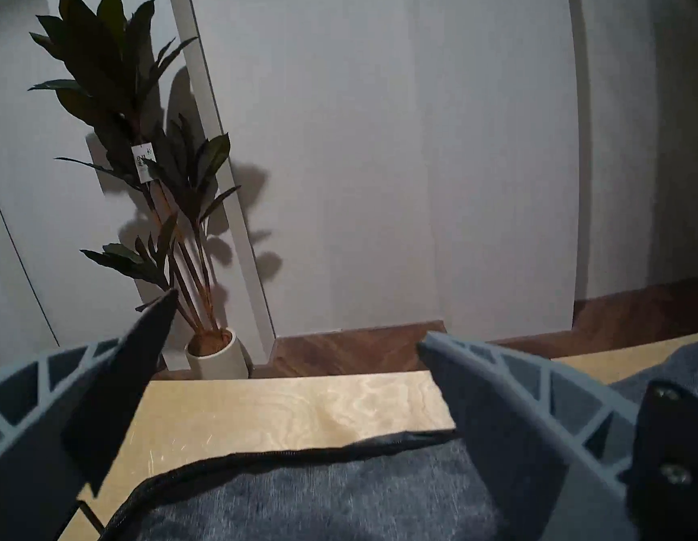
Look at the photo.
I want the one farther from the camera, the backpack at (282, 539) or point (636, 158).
point (636, 158)
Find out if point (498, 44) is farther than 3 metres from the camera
no
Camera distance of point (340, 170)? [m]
1.57 metres
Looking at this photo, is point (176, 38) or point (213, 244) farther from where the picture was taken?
point (213, 244)
